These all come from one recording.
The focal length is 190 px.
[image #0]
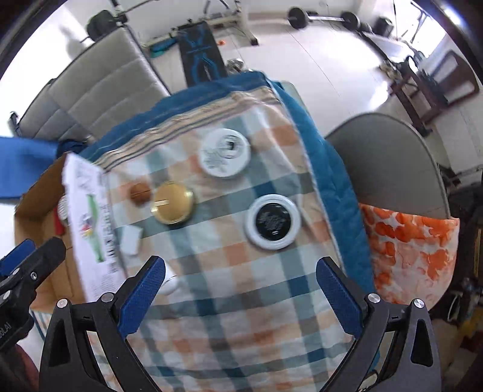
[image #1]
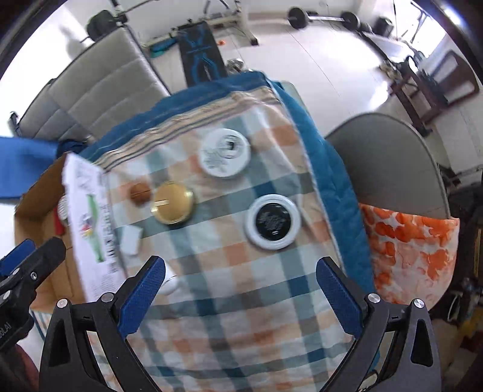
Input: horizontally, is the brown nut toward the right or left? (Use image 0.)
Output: Left
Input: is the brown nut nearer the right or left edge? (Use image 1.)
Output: Left
